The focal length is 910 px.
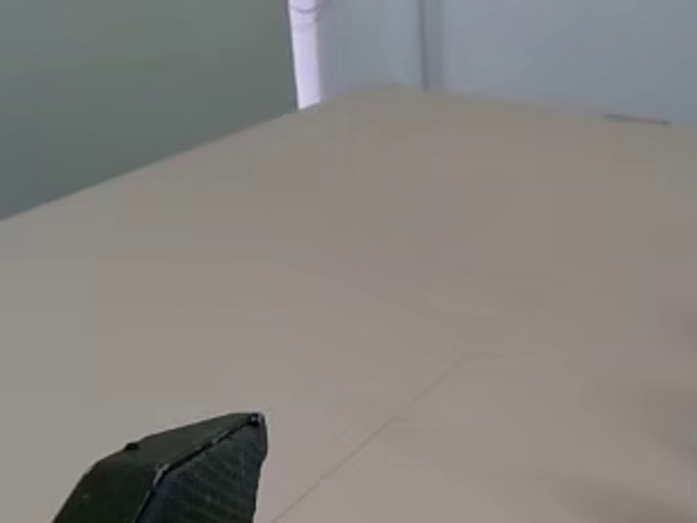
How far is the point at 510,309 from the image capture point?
482 millimetres

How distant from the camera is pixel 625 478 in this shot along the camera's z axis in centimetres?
33.4

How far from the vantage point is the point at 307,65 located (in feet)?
3.423

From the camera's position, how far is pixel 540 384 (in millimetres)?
405

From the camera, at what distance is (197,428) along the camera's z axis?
0.095m

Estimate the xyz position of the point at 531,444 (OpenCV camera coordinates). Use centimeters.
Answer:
(7.6, 7.6, 36.5)

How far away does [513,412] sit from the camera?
0.389m

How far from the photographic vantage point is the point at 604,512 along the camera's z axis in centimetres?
31.9

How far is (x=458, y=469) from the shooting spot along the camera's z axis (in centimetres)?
35.9

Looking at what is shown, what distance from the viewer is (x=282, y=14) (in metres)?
0.987
